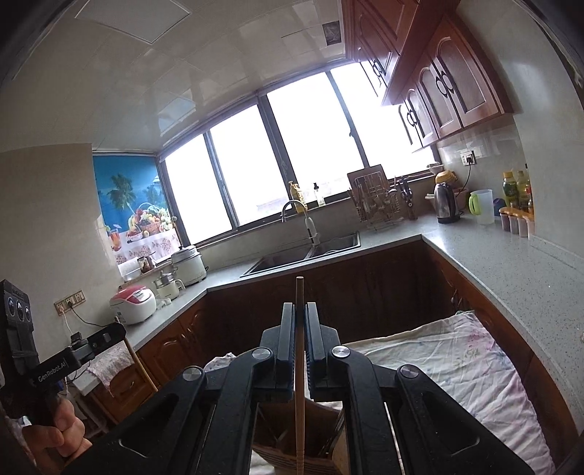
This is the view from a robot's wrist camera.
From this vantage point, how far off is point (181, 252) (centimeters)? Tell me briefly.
The distance from the camera to point (181, 252) is 172.3 cm.
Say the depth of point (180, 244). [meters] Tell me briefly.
The camera sees point (180, 244) at a depth of 2.236 m.
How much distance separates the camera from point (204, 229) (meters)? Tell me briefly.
Along the camera's viewing axis, point (204, 229) is 2.250 m out.
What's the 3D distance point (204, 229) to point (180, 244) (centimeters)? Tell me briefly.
As the crow flies, point (204, 229) to point (180, 244) is 33.2 cm.
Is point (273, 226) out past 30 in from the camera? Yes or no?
yes
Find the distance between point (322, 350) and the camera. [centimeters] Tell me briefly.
From the viewpoint of this photo, point (322, 350) is 7.9 cm away.
